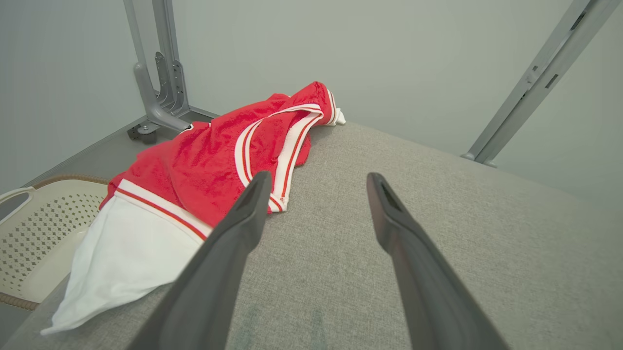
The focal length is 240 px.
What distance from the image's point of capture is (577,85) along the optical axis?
51.5 centimetres

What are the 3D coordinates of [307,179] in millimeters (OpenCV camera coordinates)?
(-6, 17, 295)

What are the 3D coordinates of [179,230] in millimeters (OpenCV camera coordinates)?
(-123, 61, 217)

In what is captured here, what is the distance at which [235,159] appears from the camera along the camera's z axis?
0.876ft

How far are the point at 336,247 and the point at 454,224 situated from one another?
0.15 m

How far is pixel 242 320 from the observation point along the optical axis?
172 mm

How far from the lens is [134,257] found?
0.623ft

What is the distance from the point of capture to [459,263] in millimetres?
233

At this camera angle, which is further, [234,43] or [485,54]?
[234,43]

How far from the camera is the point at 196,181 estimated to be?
242mm

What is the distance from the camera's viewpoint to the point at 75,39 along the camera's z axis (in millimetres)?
559

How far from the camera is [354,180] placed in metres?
0.31

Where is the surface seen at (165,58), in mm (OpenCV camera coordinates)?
(-495, -363, 779)

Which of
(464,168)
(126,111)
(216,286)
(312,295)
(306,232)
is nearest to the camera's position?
(216,286)

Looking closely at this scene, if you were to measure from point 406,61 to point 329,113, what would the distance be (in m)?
0.37

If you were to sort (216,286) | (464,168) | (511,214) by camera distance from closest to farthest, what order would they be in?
1. (216,286)
2. (511,214)
3. (464,168)

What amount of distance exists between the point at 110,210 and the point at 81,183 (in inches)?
17.88

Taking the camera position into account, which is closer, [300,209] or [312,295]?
[312,295]

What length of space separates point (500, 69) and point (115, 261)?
77.0 cm

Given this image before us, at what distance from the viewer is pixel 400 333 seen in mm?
178

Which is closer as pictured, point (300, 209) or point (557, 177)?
point (300, 209)

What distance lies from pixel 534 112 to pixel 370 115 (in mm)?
409

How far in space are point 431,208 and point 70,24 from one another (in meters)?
0.88
